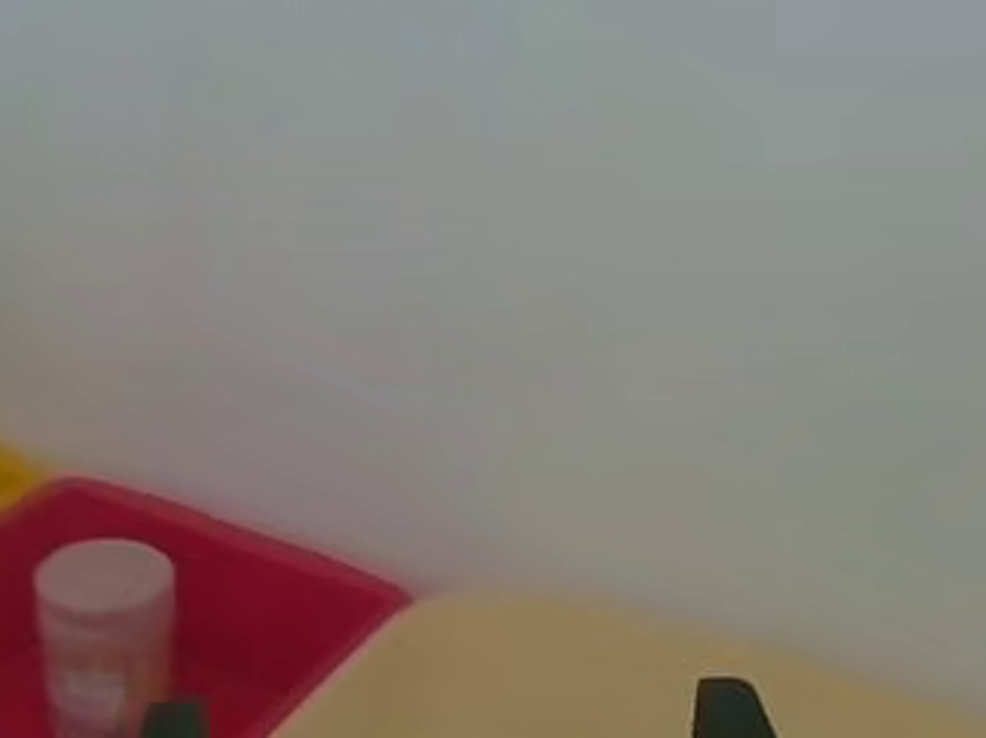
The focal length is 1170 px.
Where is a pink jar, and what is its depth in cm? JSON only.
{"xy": [107, 591], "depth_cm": 41.8}
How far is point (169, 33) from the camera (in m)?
0.443
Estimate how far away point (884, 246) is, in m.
0.346
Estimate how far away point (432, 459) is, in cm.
46.1
